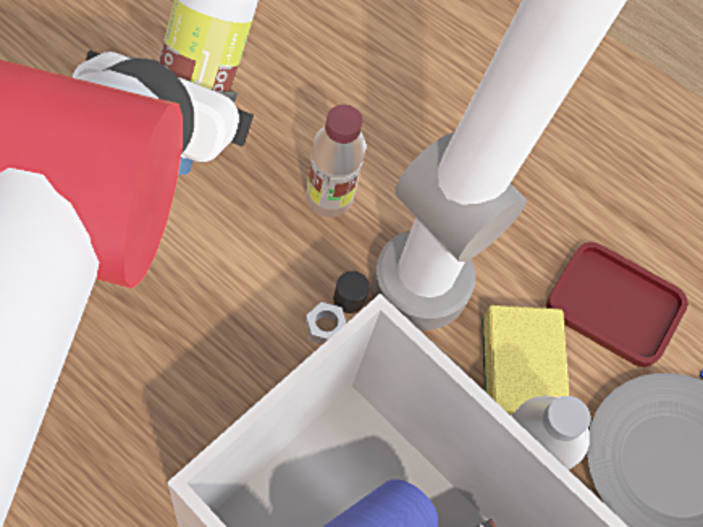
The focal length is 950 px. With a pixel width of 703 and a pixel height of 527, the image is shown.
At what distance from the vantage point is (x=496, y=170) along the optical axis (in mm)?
666

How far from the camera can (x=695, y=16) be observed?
7.497 feet

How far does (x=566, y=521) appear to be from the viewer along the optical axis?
0.674 metres

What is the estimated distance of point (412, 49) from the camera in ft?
3.271

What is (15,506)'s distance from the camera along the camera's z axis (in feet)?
2.450

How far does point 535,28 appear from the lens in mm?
569

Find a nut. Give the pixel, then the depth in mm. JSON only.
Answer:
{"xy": [324, 312], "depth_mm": 844}

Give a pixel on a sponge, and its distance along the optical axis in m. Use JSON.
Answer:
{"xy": [524, 354], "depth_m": 0.829}

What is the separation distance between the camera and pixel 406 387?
0.734 meters

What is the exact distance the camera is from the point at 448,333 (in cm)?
86.2

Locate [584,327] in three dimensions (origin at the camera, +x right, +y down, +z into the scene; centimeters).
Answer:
(20.5, 5.8, 86.8)
